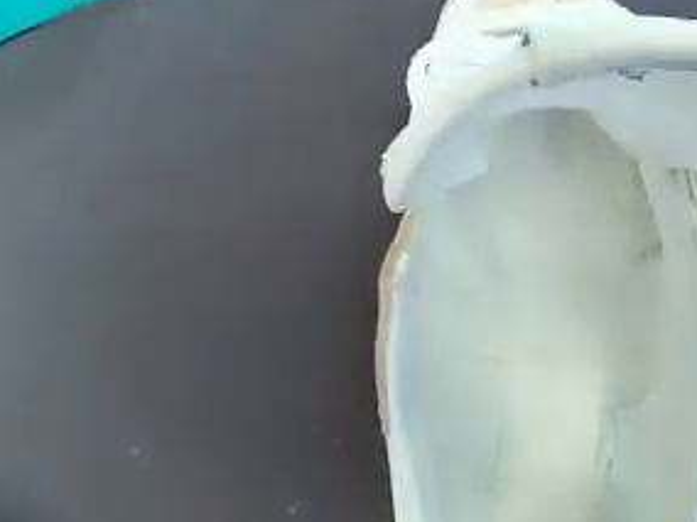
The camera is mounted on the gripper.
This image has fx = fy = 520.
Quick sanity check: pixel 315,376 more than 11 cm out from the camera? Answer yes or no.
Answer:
yes
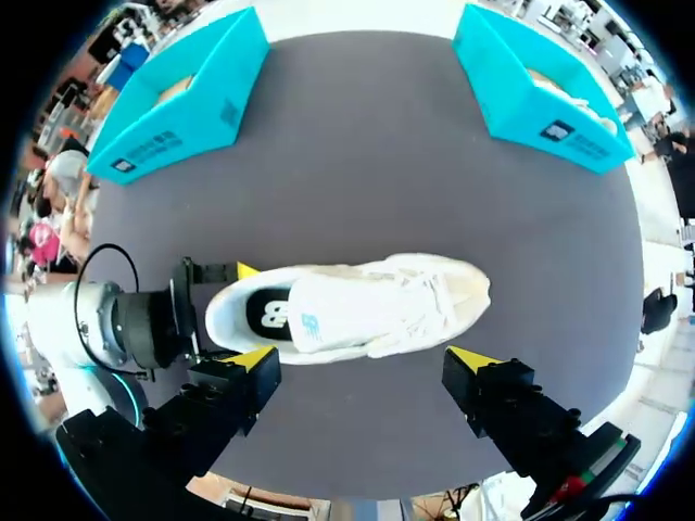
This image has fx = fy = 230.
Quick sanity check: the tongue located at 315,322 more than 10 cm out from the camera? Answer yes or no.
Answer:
yes
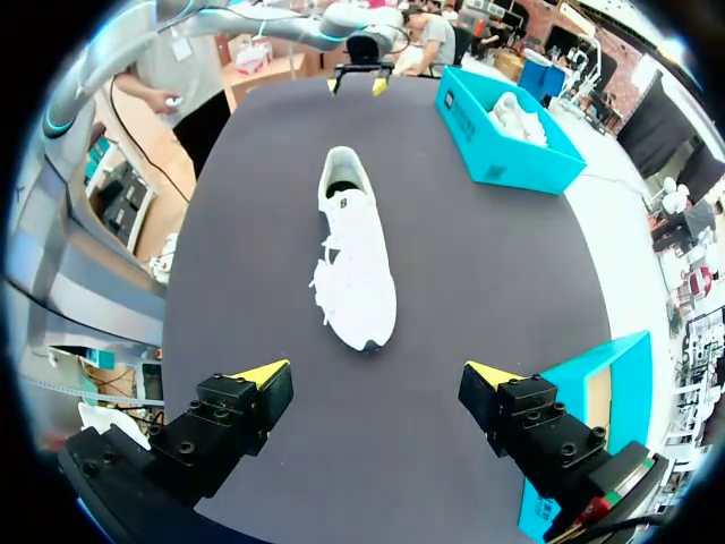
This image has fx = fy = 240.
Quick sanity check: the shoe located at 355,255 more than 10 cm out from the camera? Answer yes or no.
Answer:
yes
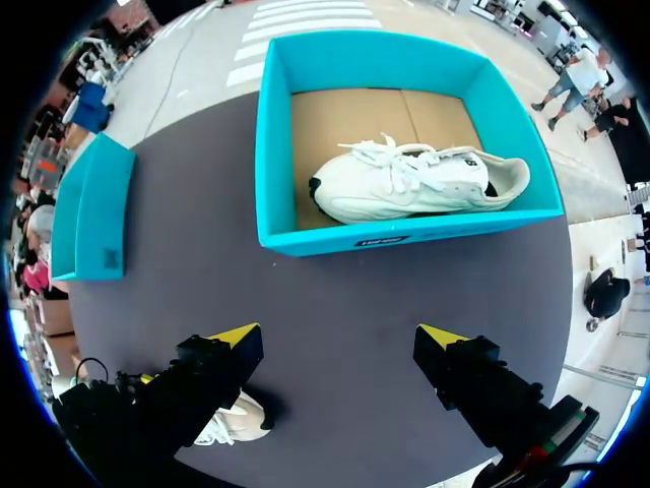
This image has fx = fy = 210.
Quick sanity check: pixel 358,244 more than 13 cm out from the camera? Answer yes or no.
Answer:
yes
